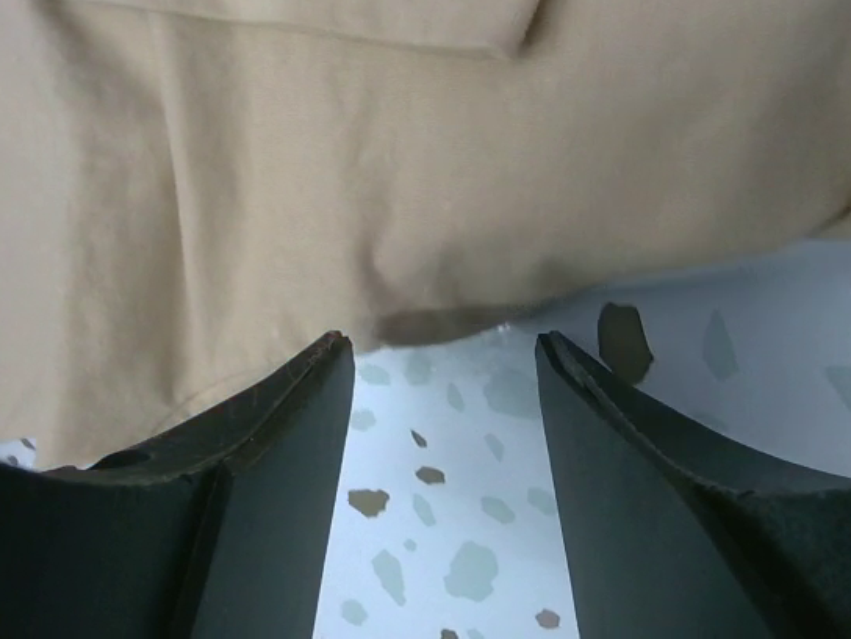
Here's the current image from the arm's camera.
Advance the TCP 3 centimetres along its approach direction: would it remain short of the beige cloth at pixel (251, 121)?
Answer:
yep
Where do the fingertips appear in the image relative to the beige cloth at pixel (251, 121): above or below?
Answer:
below
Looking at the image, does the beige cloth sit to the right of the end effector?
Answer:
nope
